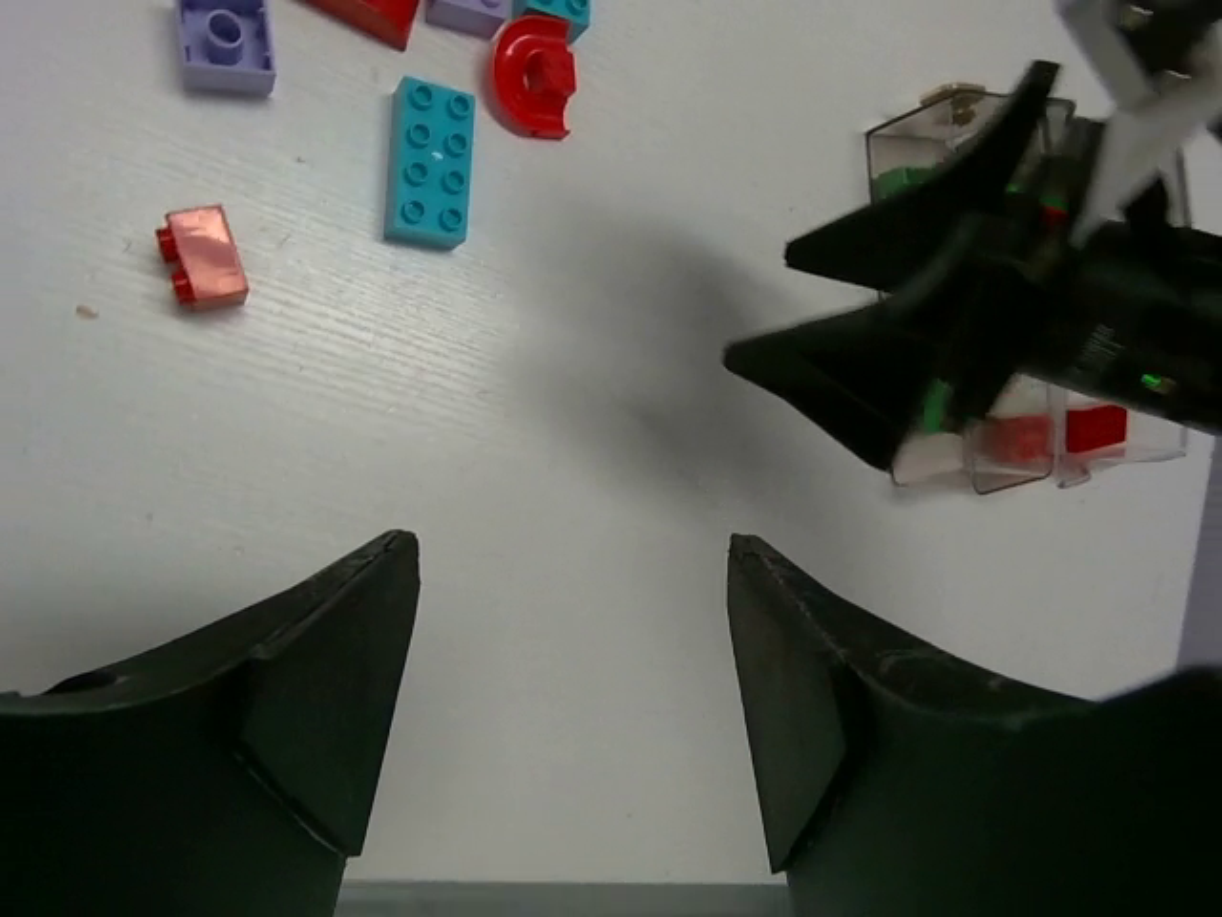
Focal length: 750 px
### How much length does the cyan two-by-four brick located at 434,161 have?
(A) 14 centimeters
(B) 7 centimeters
(C) 3 centimeters
(D) 28 centimeters
B

### How far should the jaws open to grab the cyan two-by-four brick located at 434,161?
(A) 3 centimeters
(B) 7 centimeters
A

### Work out how far the small red brick located at 201,258 is from the camera's viewpoint.
(A) 27 centimeters
(B) 14 centimeters
(C) 50 centimeters
A

### how far away is the purple brick located at 226,42 from the cyan two-by-four brick located at 434,161
(A) 24 centimeters
(B) 41 centimeters
(C) 9 centimeters
(D) 15 centimeters
C

